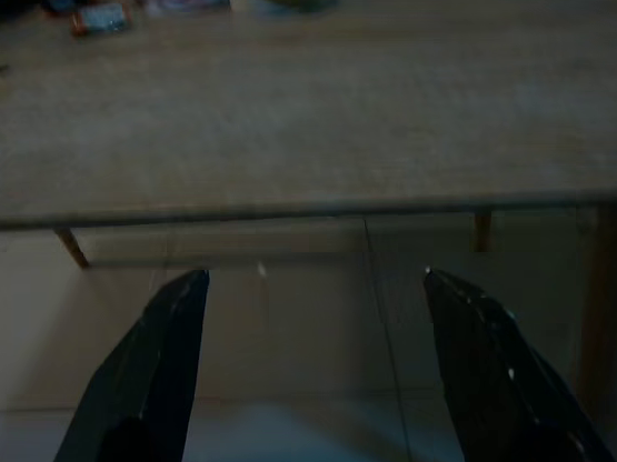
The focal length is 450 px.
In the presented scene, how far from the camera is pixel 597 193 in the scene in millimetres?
237

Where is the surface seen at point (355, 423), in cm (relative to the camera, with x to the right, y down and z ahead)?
(9.0, 37.1, 87.1)

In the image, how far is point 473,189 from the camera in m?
0.242

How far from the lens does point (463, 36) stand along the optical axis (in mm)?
394

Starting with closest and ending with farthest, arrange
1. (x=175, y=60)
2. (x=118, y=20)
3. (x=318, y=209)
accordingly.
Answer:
(x=318, y=209) < (x=175, y=60) < (x=118, y=20)

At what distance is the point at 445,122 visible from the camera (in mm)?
293

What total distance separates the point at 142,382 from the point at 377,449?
86.8 centimetres

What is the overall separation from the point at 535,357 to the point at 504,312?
1.0cm

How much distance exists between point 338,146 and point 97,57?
0.307 meters

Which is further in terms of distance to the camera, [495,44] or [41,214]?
[495,44]

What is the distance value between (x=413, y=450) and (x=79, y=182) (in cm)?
77.6

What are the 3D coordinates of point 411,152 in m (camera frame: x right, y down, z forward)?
(0.061, -0.046, 0.270)

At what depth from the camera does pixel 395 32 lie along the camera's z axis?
1.363 feet

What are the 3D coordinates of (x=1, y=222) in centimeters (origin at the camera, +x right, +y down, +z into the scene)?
(-18.2, -0.5, 26.2)

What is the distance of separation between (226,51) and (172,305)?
1.268 feet

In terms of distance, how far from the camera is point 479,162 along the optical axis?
0.258 metres

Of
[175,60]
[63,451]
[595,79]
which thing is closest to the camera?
[63,451]

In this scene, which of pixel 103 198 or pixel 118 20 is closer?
pixel 103 198

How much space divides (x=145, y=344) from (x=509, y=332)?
6.3 cm

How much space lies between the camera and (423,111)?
30.5 centimetres

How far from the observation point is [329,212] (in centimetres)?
24.9

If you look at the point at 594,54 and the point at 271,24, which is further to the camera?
the point at 271,24

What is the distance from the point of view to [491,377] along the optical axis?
0.078m
